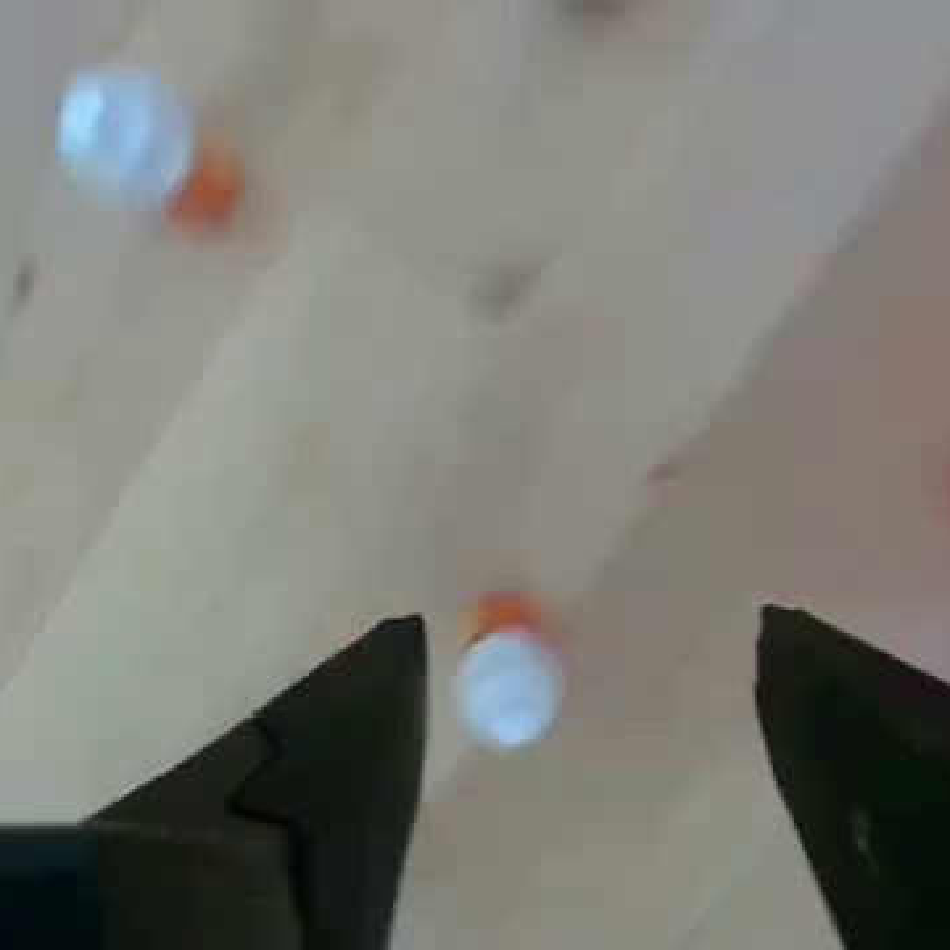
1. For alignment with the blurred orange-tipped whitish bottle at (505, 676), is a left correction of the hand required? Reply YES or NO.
YES
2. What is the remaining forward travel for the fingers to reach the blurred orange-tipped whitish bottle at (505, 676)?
0.032 metres
